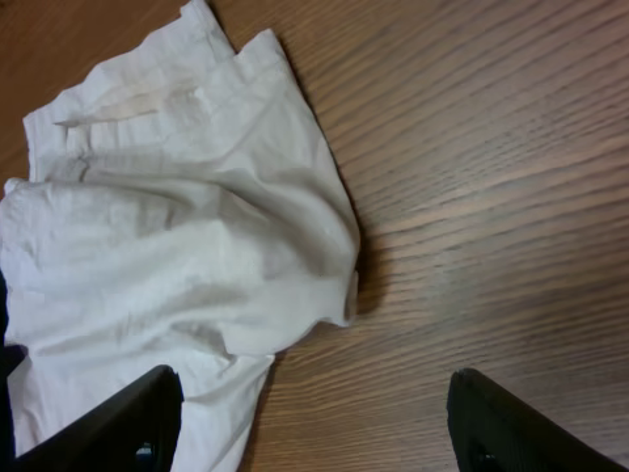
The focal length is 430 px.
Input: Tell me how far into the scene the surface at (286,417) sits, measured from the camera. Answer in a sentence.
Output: From where the picture was taken, the surface at (286,417) is about 0.323 m away.
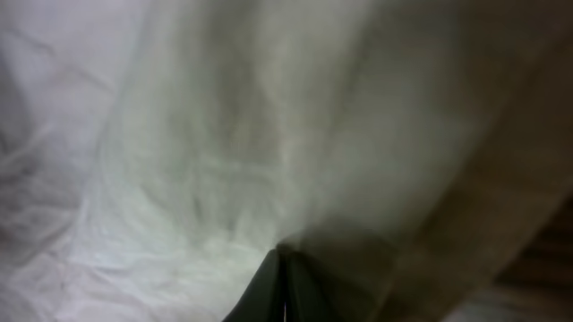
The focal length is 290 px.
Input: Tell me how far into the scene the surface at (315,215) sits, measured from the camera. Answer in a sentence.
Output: From where the picture was taken, the surface at (315,215) is about 0.089 m away.
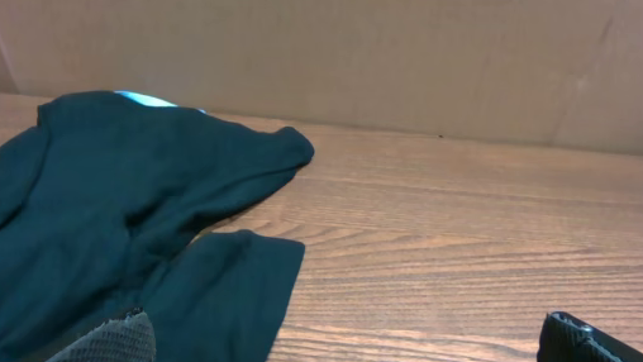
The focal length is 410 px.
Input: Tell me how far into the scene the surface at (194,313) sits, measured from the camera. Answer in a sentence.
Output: From where the picture was taken, the surface at (194,313) is about 0.291 m away.
